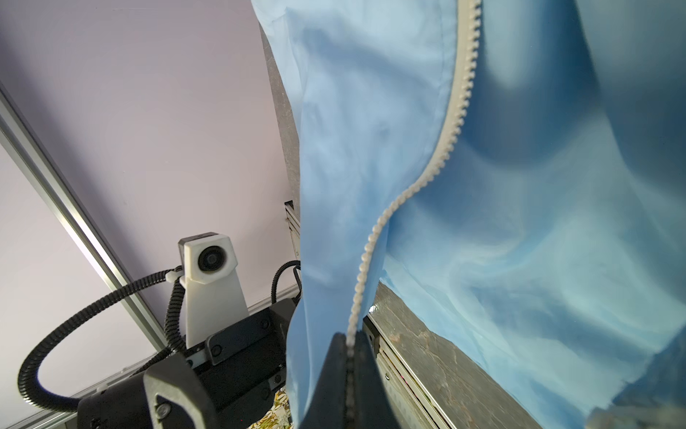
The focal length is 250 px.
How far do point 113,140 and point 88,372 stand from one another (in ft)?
1.71

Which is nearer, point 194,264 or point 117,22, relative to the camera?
point 194,264

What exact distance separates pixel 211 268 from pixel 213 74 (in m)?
0.42

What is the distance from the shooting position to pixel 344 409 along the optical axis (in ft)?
0.20

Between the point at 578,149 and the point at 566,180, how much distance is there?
11 mm

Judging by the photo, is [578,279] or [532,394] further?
[532,394]

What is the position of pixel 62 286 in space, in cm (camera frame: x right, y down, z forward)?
(-54.5, 13.0, 49.1)

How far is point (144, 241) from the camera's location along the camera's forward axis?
1.764 feet

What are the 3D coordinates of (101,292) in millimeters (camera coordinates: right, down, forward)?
(-506, 153, 528)

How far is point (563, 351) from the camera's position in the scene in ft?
0.38

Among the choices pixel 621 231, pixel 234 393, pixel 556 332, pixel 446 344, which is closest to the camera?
pixel 621 231

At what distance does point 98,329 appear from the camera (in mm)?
554

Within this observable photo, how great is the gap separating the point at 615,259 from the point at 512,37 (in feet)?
0.27

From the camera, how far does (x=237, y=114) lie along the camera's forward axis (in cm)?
51.4

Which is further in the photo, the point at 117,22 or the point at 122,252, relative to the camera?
the point at 122,252

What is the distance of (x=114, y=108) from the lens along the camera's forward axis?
0.42 metres

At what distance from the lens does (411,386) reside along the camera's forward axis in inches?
13.35

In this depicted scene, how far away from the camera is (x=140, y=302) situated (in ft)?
1.83

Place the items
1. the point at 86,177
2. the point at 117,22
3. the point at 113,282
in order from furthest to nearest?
the point at 113,282, the point at 86,177, the point at 117,22

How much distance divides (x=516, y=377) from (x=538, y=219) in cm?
10.3

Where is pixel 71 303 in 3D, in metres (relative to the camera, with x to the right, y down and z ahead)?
(-0.548, 0.167, 0.511)

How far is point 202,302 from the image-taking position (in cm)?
20.4

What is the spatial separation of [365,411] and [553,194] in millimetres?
97
